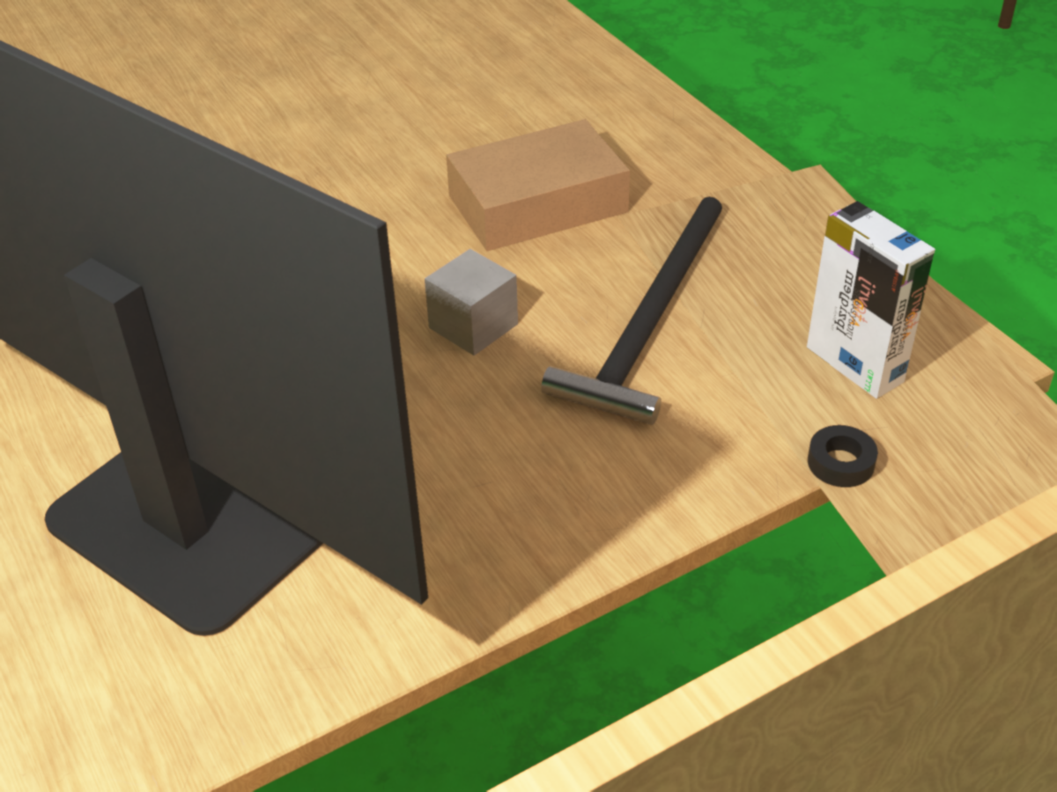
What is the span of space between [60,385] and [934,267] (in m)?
1.636

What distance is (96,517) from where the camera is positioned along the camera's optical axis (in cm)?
118.5

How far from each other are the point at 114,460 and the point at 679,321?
55.9 centimetres

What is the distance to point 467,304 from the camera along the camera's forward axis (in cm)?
130.1

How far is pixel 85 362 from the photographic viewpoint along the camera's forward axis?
113.1 cm

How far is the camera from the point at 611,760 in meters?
0.527

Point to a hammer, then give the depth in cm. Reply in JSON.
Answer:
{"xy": [637, 333], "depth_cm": 132.3}

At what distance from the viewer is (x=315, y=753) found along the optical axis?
104.6 cm

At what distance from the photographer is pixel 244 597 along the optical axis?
1.118 metres

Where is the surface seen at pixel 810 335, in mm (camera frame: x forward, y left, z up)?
(1326, -273, 58)

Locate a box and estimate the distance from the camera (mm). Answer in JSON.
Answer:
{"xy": [868, 297], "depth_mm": 1233}

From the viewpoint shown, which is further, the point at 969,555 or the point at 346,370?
the point at 346,370

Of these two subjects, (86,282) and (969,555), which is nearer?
(969,555)

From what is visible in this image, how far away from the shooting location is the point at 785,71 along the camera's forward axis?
293.6 cm

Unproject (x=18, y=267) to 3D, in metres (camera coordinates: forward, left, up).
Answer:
(1.106, 0.412, 0.104)

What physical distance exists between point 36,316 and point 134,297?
20.1cm

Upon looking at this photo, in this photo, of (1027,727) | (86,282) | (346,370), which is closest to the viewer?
(1027,727)

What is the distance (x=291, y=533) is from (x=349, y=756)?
0.672 meters

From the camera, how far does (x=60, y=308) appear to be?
1100 mm
